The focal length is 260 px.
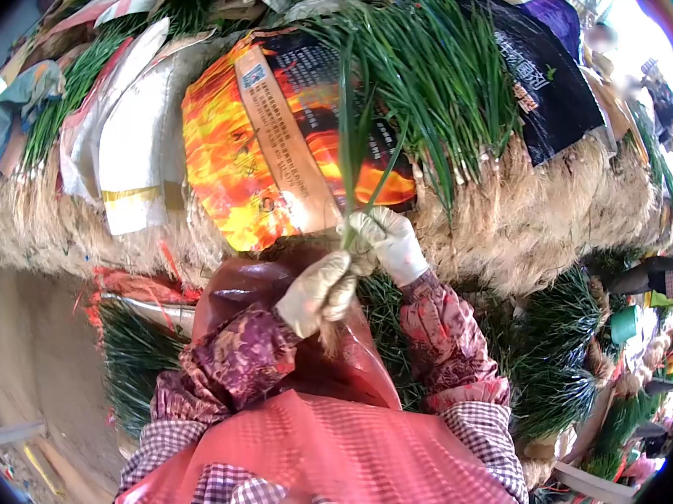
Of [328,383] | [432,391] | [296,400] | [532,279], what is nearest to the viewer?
[296,400]

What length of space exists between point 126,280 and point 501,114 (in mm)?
1140

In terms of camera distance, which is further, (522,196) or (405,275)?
(522,196)

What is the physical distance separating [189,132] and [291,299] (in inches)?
15.42

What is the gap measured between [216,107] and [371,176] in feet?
1.031

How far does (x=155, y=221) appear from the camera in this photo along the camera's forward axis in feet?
1.352

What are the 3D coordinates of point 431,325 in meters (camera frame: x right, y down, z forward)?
(0.121, 0.094, 0.305)

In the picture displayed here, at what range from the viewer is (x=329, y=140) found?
0.352m

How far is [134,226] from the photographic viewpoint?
0.377 meters

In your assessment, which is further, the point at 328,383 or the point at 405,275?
the point at 328,383

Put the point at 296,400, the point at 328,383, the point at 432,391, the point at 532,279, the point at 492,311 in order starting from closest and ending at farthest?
the point at 296,400, the point at 432,391, the point at 328,383, the point at 532,279, the point at 492,311

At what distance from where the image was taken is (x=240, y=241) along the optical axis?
0.413 m

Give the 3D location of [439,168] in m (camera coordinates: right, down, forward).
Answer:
(0.159, -0.127, 0.360)

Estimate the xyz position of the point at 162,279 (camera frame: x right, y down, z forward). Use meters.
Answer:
(-0.586, 0.093, 0.726)

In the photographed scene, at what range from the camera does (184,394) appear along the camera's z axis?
0.851 ft

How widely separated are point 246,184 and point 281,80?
191 mm

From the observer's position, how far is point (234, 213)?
0.401 meters

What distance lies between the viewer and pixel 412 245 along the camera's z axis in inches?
12.74

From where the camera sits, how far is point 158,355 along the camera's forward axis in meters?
0.649

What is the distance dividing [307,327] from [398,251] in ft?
0.485

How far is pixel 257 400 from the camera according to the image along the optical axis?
0.322m

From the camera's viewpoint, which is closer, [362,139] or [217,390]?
[217,390]

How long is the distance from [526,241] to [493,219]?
33.4cm
